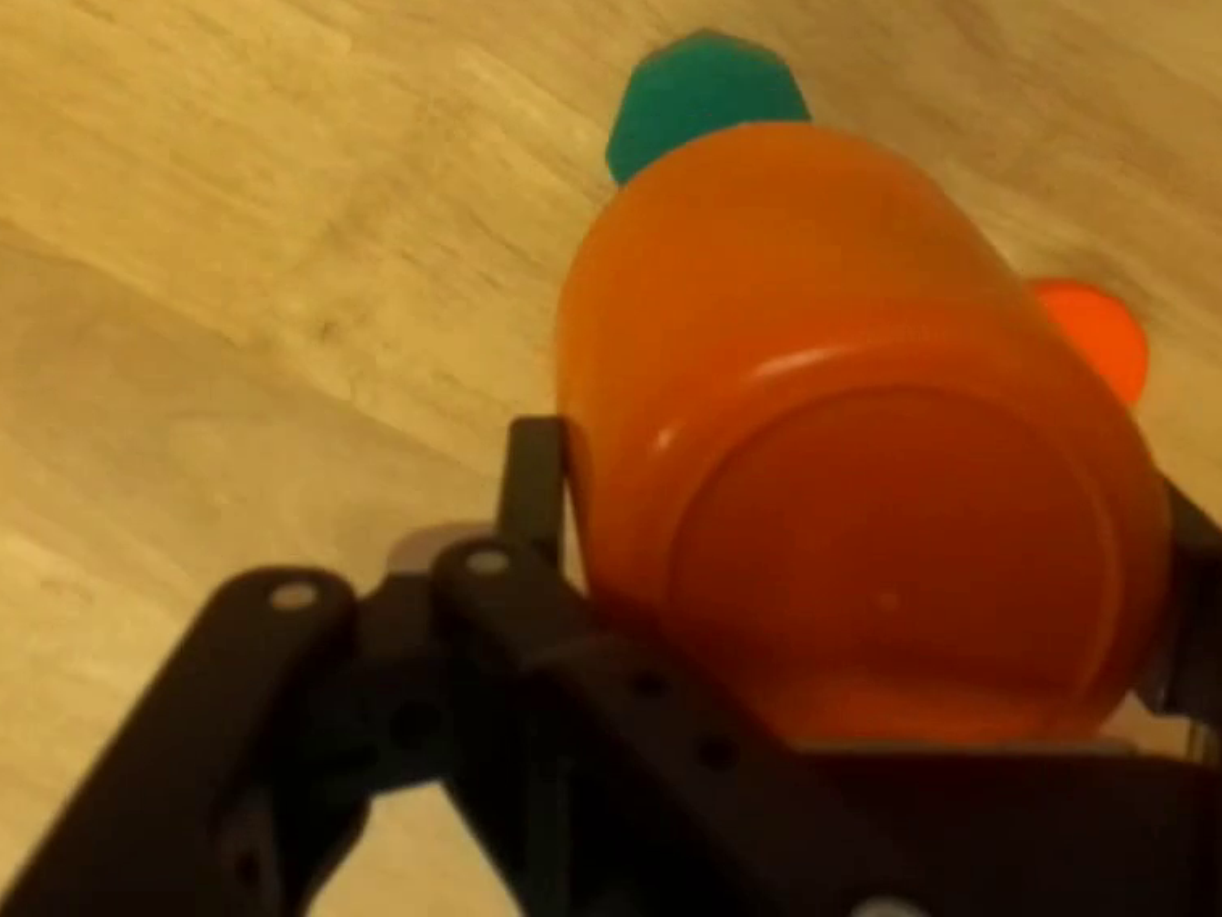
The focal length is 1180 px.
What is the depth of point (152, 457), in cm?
29.0
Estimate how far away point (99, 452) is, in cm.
29.1
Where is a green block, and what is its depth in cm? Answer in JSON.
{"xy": [707, 83], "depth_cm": 20.7}
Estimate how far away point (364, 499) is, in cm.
28.8
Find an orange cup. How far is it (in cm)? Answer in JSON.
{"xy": [874, 519], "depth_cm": 12.0}
